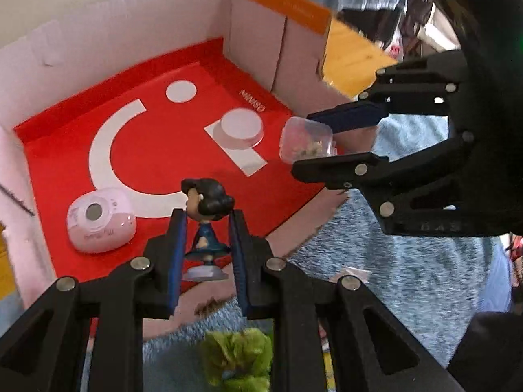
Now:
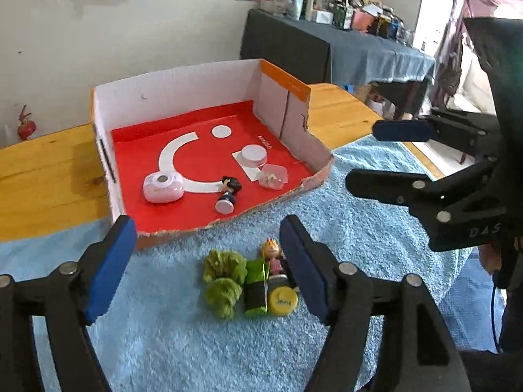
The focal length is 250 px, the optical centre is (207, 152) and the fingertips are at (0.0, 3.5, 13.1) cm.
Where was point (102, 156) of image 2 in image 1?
out of view
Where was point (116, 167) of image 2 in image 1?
[28, 189]
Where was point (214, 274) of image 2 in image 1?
[222, 373]
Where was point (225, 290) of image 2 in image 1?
out of view
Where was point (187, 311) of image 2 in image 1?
out of view
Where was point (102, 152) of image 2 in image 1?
out of view
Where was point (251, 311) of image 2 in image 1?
out of view
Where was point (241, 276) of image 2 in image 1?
[266, 364]
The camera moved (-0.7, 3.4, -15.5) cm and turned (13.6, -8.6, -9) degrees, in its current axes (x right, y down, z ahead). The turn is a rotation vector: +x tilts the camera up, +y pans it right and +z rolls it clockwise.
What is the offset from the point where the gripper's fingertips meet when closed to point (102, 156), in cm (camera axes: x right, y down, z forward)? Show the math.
Same point in image 1: out of view, so can't triangulate
Estimated depth ≈ 28.4 cm
Right of the camera ≈ -12.7 cm
Down from the camera ≈ 0.4 cm
Offset = (right, down, depth) − fingertips = (-12.7, 0.4, 28.4) − (0.0, 3.5, 13.1) = (-12.7, -3.1, 15.3) cm
Between the fingers? no
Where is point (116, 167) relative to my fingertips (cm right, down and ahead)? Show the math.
Same point in image 1: (28, 189)
Lens distortion: large, but it mostly cancels out here
With the camera's turn undone = (28, 189) rotated by (-13.6, 8.6, 9) degrees = (65, 221)
Parallax in y = 221 − 167 = 54 px
Pixels from centre = 221 − 152 = 69 px
Depth = (focal length × move down − pixels from centre × move ahead) / parallax = (250 × 3.4 − 69 × (-15.5)) / 54 = (850 − (-1069.5)) / 54 = 1919.5 / 54 = 35.5 cm
Right of the camera ≈ -13.6 cm
Down from the camera ≈ 2.2 cm
Offset = (right, down, depth) − fingertips = (-13.6, 2.2, 35.5) − (0.0, 3.5, 13.1) = (-13.6, -1.3, 22.4) cm
Between the fingers? no
